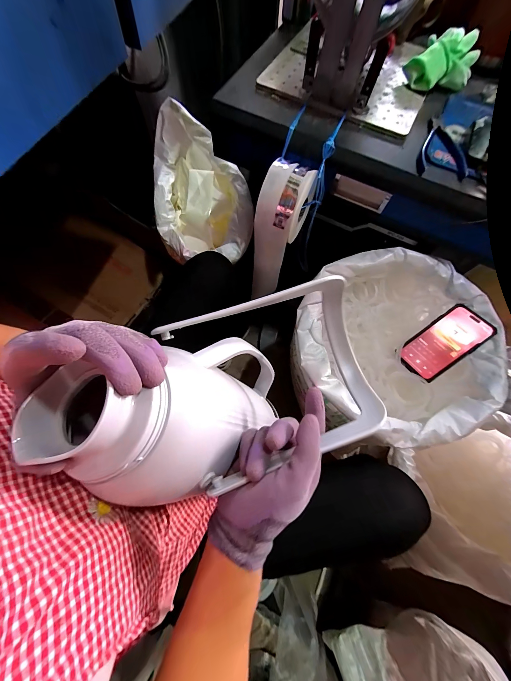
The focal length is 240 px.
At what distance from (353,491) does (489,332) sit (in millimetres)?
381

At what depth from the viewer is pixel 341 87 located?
1.354ft

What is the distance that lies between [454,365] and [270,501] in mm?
452

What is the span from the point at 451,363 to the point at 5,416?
2.059 ft

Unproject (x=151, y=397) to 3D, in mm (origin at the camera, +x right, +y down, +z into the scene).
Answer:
(-80, 44, 188)

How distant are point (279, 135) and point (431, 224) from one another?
0.314 meters

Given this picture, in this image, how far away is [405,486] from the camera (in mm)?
360

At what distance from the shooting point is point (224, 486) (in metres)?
0.224

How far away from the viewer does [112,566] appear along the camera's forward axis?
0.630 feet

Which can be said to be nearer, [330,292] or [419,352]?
[330,292]

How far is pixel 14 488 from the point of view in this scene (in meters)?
0.178

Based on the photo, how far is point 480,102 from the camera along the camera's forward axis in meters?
0.451

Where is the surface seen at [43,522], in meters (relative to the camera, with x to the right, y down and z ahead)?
(-0.157, 0.135, 0.181)

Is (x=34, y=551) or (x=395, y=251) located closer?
(x=34, y=551)

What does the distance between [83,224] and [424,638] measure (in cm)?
145.4

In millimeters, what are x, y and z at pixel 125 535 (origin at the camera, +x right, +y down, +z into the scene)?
(-116, 175, 218)

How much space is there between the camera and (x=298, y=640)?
533mm

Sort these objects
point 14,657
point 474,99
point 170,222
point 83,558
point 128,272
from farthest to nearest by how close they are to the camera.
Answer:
point 128,272 > point 170,222 > point 474,99 > point 83,558 > point 14,657

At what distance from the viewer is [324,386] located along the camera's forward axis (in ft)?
1.515

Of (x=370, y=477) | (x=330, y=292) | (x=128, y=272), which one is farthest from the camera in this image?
(x=128, y=272)

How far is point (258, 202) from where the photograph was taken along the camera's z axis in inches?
16.99

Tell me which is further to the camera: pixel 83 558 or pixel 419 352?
pixel 419 352

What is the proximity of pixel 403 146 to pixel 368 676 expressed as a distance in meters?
0.950
